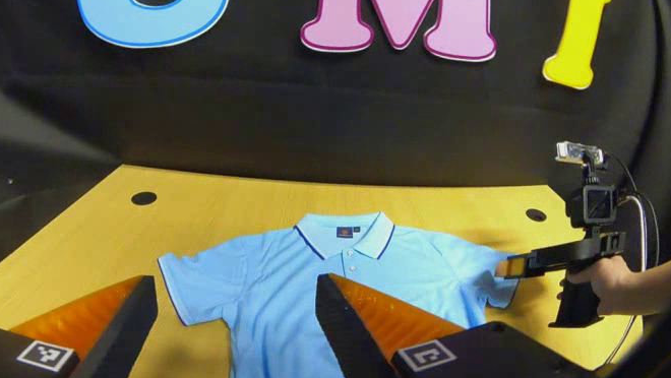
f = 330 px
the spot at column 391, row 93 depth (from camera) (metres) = 0.528
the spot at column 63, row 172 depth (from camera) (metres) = 0.553
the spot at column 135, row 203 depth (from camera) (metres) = 0.524
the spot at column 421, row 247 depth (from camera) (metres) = 0.508
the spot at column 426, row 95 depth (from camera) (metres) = 0.534
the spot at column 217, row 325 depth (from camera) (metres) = 0.348
